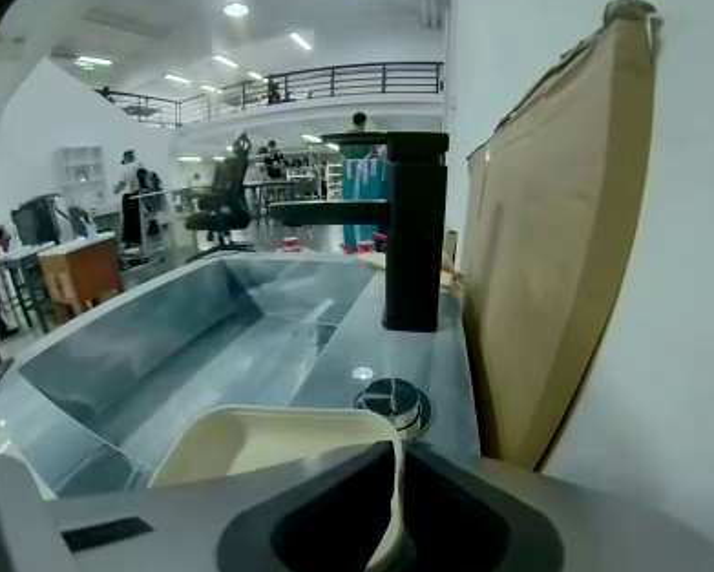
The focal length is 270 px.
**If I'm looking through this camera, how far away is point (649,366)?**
~5.4 centimetres

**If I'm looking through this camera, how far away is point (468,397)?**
~16.4 centimetres

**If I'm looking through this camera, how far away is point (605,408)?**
~7.2 centimetres

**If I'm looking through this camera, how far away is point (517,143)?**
~17.9 centimetres

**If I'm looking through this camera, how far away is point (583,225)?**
~8.1 centimetres

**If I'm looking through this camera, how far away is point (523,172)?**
~16.2 centimetres

